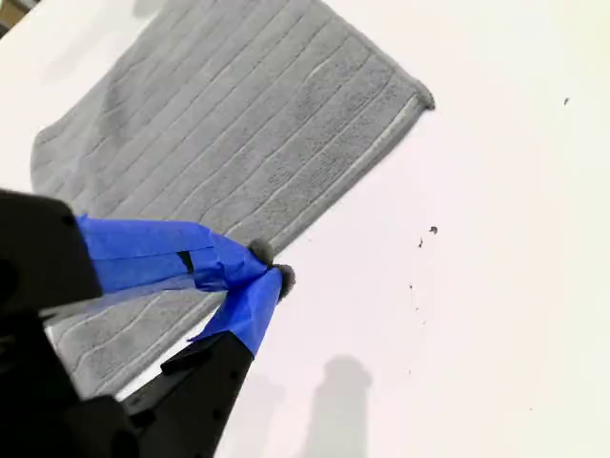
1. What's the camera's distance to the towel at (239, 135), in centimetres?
Around 28.4 centimetres.
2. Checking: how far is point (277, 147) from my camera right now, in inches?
Around 10.4 inches.
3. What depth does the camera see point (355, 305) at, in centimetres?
Around 20.6 centimetres.
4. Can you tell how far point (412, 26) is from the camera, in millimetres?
Around 243 millimetres.
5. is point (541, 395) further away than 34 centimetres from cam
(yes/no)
No.
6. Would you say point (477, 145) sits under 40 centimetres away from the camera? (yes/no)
Yes.
